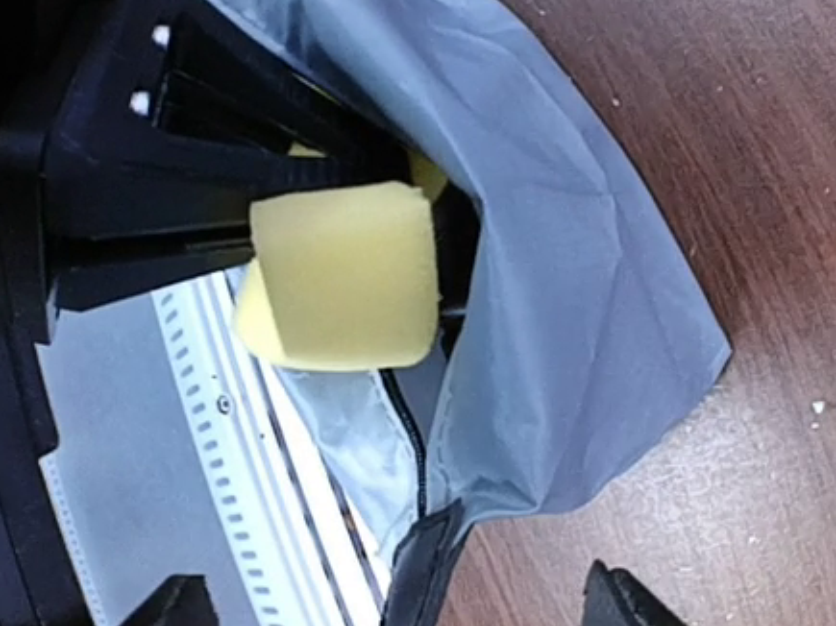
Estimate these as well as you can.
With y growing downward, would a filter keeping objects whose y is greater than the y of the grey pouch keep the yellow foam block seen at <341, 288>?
No
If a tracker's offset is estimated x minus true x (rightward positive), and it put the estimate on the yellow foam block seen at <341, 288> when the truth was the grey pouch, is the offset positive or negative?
Negative
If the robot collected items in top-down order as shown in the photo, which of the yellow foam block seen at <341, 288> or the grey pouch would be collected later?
The grey pouch
